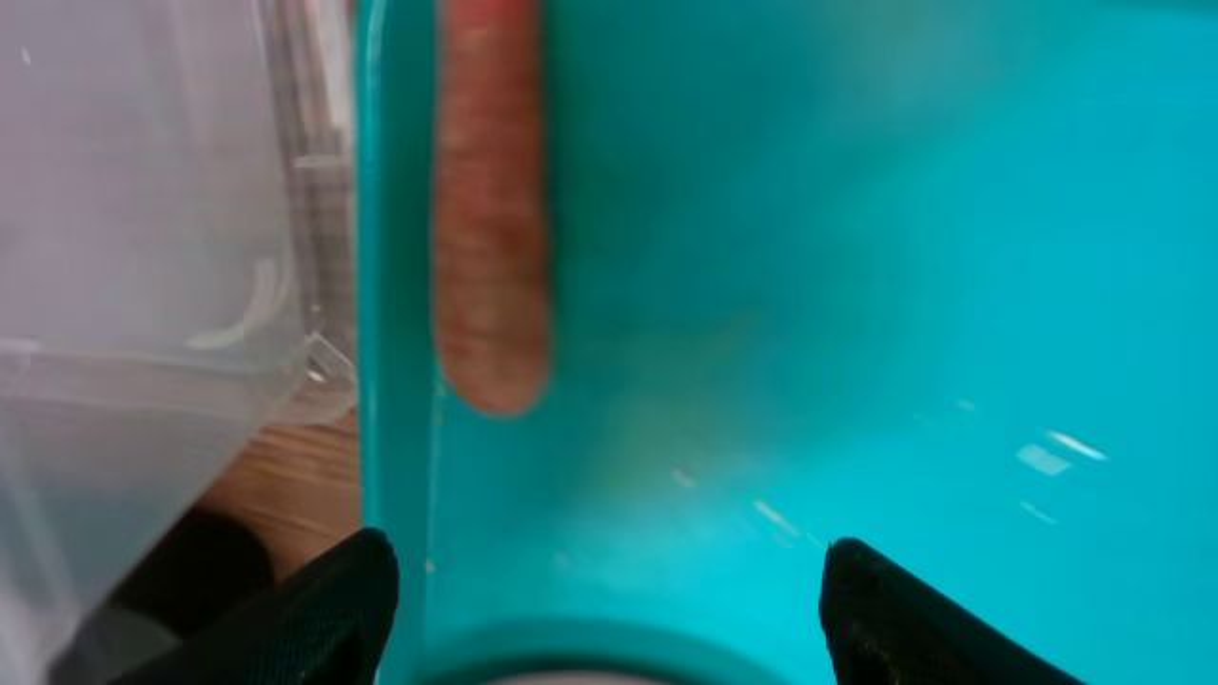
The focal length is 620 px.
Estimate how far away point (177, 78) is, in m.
0.147
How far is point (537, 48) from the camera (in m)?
0.134
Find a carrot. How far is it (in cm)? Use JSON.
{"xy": [488, 231], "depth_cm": 14.4}
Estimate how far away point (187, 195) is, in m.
0.160
